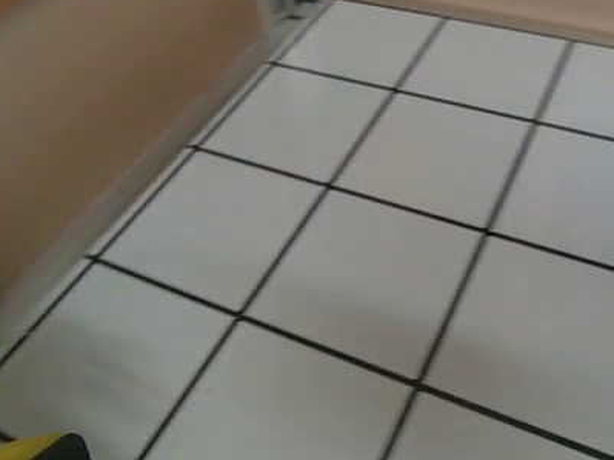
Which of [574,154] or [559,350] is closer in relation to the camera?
[559,350]

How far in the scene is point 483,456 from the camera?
0.822ft

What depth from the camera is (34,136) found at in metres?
0.395

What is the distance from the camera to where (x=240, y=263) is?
34.3 cm

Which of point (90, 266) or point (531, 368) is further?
point (90, 266)

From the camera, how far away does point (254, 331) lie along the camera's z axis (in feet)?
1.023

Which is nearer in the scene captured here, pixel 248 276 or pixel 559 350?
pixel 559 350

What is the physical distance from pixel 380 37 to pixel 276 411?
0.306 m

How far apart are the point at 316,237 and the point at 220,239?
5.5cm

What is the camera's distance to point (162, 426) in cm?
28.7

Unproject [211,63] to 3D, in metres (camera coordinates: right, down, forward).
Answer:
(-0.077, -0.136, 0.513)

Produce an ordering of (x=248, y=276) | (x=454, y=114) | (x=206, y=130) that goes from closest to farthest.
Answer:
(x=248, y=276) < (x=454, y=114) < (x=206, y=130)

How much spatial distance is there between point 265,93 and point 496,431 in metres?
0.286

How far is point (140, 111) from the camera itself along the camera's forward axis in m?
0.458

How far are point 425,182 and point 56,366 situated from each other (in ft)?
0.732

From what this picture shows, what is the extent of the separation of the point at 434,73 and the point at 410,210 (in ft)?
0.433

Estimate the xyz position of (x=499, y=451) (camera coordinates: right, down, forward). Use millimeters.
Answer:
(82, 95, 251)

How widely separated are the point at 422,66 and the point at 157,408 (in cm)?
29.1

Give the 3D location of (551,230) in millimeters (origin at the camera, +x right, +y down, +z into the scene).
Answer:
(134, 0, 322)

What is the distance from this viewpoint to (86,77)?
0.418 m

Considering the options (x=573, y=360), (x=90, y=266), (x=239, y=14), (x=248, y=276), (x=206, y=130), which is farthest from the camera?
(x=239, y=14)

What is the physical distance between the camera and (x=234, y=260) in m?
0.345

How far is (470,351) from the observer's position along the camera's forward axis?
28.4cm
